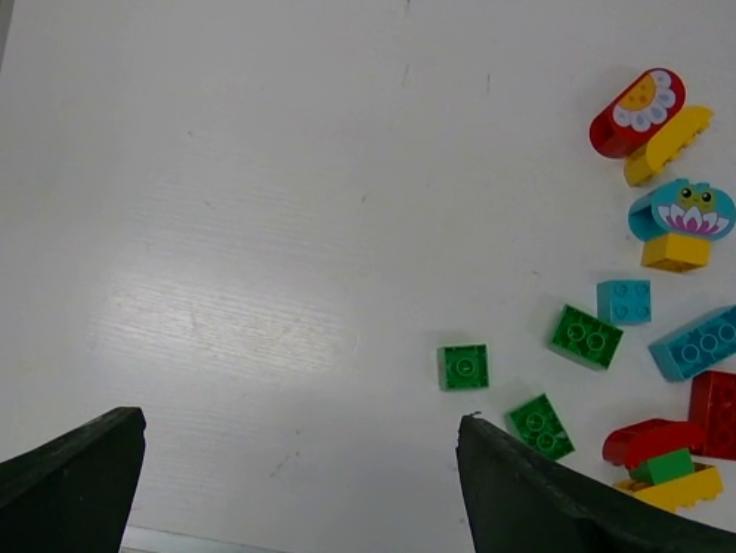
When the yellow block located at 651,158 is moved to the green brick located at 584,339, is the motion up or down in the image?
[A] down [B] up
[A] down
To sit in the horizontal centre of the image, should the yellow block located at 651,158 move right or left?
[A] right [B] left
[B] left
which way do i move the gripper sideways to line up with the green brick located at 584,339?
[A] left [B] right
[B] right
